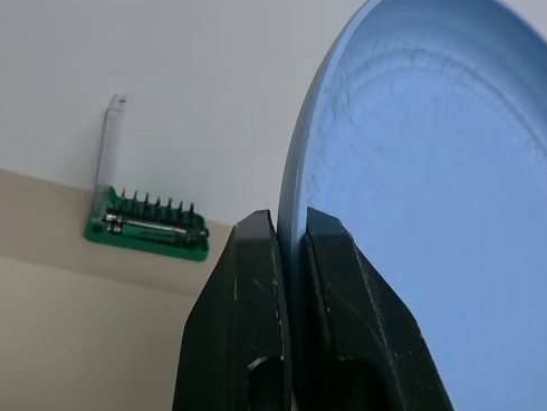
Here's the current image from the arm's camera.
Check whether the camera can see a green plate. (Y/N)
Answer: N
Any idea how far pixel [449, 146] is from the green screwdriver-bit holder at [146, 223] (cm)?
Answer: 45.9
